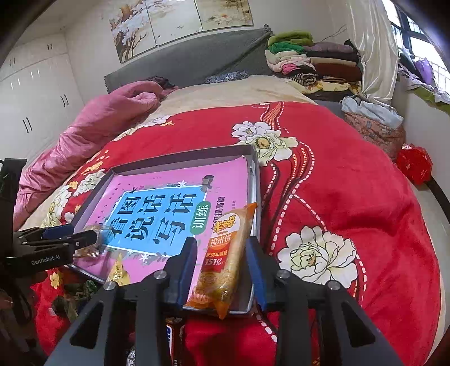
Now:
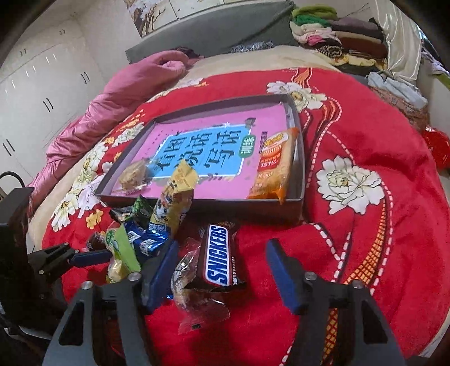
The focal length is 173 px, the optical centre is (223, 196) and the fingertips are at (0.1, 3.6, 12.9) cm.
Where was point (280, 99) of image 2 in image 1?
[243, 151]
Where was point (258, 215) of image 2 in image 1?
[205, 314]
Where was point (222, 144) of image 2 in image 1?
[174, 212]
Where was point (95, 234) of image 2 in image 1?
[57, 298]
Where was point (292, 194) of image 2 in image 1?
[239, 303]
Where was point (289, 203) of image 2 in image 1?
[233, 315]
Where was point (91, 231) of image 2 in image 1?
[55, 292]
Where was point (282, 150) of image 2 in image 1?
[230, 246]
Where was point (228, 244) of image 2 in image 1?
[172, 346]
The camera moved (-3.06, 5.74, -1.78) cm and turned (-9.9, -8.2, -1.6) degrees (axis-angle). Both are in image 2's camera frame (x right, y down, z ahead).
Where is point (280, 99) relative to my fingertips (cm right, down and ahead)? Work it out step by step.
Match in image 1: (243, 151)
Lens distortion: too large to triangulate
Depth ≈ 25.1 cm
Right of the camera ≈ 9.8 cm
Down from the camera ≈ -16.7 cm
Offset = (right, down, depth) - fingertips = (9.8, -16.7, 25.1) - (0.1, 3.6, 12.9) = (9.7, -20.3, 12.2) cm
Would closing now pinch that exact spot? no
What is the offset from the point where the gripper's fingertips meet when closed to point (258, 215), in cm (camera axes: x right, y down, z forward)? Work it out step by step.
Match in image 1: (205, 314)
Lens distortion: too large to triangulate
Depth ≈ 14.9 cm
Right of the camera = (x - centre x) · depth / focal length = (258 - 223) · 14.9 / 173 = 3.0 cm
Down from the camera = (y - centre y) · depth / focal length = (215 - 196) · 14.9 / 173 = 1.6 cm
Offset = (right, down, depth) - fingertips = (3.0, 1.6, 14.9) - (0.1, 3.6, 12.9) = (2.9, -2.0, 2.0) cm
Would closing now pinch that exact spot? no
